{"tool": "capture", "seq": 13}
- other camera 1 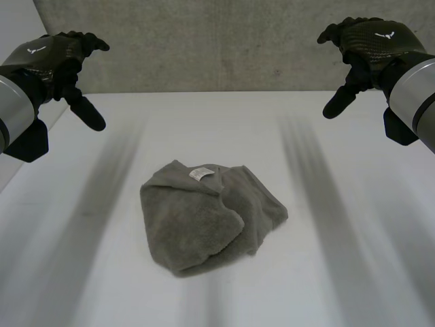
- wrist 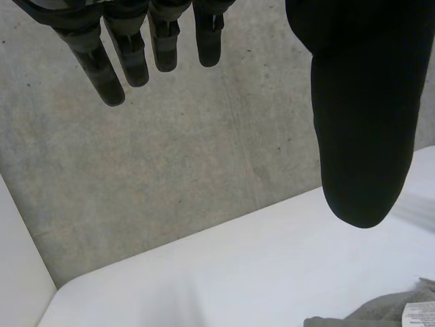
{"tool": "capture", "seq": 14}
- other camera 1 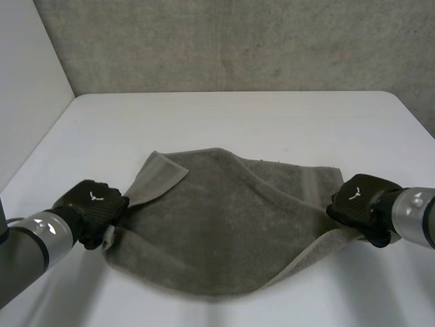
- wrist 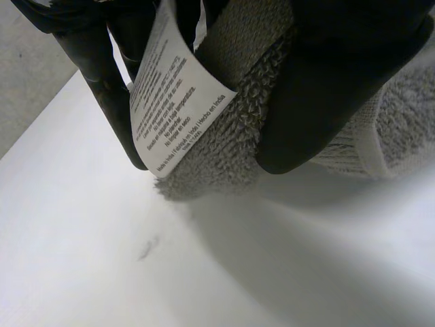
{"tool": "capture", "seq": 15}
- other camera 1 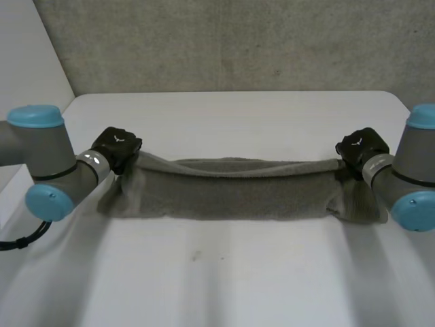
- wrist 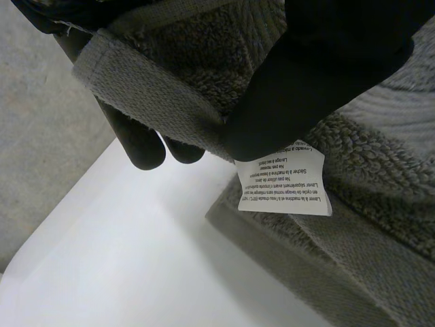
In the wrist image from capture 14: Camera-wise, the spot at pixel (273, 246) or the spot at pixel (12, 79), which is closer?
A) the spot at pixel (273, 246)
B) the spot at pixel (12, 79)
A
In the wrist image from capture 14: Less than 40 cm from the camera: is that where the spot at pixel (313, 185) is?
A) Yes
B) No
A
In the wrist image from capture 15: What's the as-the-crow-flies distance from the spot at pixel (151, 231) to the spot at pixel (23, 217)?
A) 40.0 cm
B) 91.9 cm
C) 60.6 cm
A
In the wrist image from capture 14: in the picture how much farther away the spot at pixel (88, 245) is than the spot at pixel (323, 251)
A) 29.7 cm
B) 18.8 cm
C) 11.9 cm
C
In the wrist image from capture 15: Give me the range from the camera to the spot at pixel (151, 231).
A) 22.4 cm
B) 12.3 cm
A
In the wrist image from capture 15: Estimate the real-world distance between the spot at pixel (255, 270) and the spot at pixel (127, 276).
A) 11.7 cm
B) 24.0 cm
A
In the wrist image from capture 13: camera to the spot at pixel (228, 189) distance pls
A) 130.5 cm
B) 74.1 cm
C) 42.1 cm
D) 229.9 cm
B
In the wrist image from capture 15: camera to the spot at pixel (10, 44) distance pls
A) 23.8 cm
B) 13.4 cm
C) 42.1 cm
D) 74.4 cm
C
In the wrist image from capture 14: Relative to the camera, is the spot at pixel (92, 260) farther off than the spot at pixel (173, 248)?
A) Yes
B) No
A
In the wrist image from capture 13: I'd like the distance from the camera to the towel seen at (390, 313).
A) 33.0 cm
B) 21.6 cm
A
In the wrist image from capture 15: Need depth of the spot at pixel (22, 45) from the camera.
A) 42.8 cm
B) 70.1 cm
A
